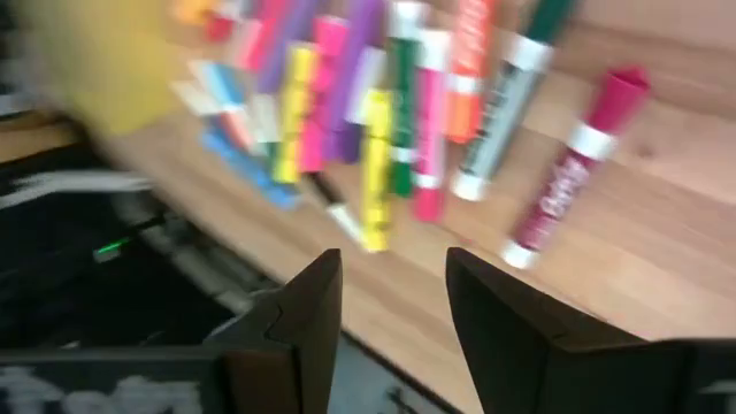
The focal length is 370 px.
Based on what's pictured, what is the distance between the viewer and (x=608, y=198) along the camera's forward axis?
19.2 cm

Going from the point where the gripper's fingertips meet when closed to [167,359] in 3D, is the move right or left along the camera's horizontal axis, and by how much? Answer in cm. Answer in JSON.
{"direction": "left", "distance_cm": 2.9}

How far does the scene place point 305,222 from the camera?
35.9 centimetres

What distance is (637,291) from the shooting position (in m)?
0.20

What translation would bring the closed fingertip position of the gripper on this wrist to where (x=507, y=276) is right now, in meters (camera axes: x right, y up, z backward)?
(0.022, 0.002, 0.024)

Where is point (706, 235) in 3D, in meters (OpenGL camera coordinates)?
(0.161, -0.014, -0.174)

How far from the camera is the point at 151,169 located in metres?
0.52

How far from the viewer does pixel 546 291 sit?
0.781 feet

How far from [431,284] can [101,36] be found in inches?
17.85

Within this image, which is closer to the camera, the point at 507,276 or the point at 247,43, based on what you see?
the point at 507,276

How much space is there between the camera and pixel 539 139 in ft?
0.65

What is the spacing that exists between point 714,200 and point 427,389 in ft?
0.93

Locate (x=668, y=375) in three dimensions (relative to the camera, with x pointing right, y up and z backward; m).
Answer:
(0.032, -0.018, -0.039)

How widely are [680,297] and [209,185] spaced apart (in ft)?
1.41

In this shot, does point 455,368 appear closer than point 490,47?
No

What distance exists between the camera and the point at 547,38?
0.564ft

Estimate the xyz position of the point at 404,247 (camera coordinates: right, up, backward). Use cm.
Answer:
(3.0, -3.4, -29.5)

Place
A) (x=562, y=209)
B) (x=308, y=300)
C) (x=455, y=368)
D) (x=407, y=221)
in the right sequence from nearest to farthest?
(x=308, y=300)
(x=562, y=209)
(x=407, y=221)
(x=455, y=368)

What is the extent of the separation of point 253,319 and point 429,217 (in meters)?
0.19

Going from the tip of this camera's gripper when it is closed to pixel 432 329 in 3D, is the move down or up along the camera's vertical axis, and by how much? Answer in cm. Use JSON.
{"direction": "down", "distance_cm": 8.8}

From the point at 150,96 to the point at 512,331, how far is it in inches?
18.48

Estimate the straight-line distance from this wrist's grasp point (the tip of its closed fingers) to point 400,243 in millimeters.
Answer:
187

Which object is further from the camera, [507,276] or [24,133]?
[24,133]

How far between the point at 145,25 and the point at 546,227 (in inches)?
15.76

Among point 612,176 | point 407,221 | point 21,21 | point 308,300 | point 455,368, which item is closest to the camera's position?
point 308,300

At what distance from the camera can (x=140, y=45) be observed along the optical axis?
1.271 ft

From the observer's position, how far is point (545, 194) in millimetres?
201
